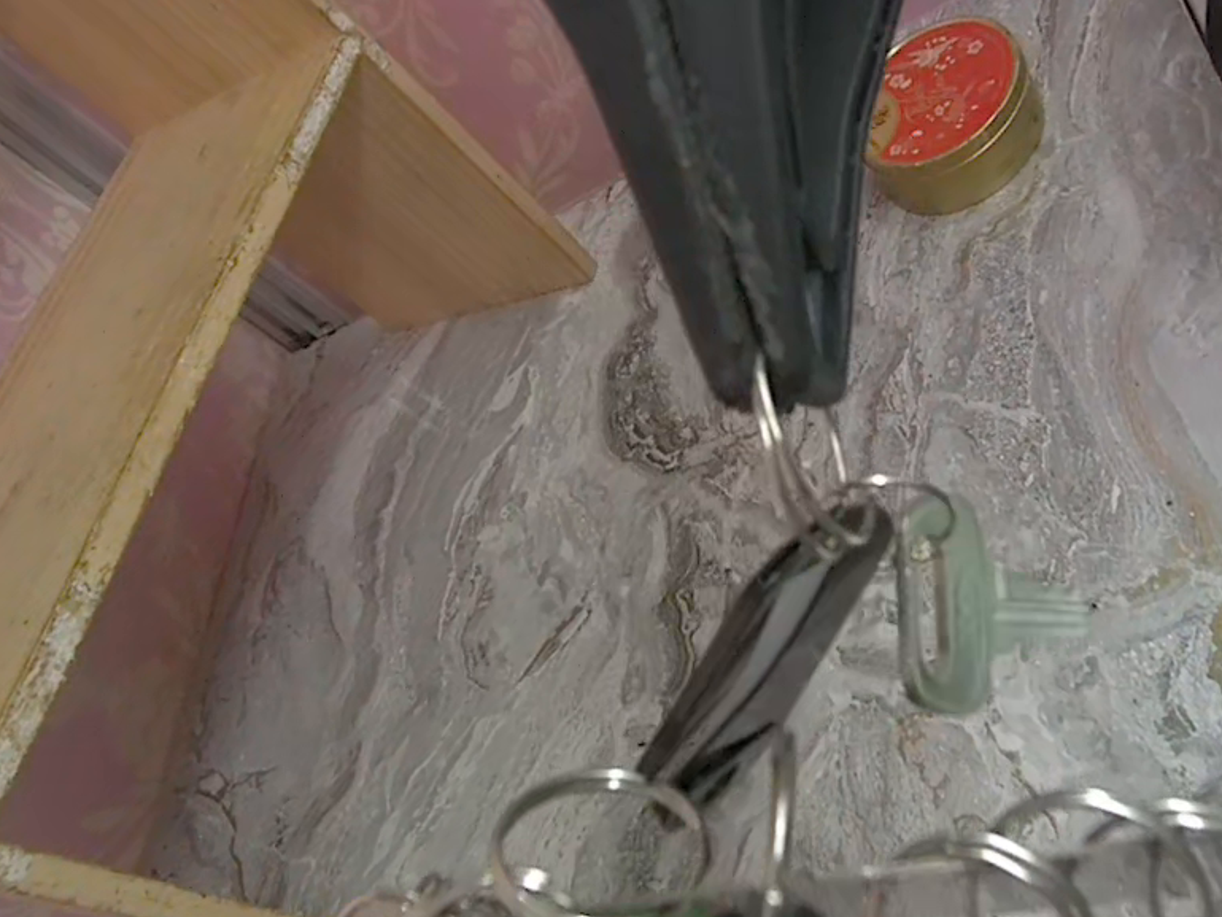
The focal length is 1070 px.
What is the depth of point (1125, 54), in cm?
56.7
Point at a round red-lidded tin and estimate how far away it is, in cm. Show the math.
Location: (957, 107)
Edges: (935, 217), (984, 20)
Apparent span = √((984 - 935)² + (217 - 20)²) = 203 px
True span ≈ 10.5 cm
Distance from the camera = focal length · true span / apparent span = 1070 · 10.5 / 203 = 55.3 cm
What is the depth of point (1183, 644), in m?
0.400
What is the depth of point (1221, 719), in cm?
38.1
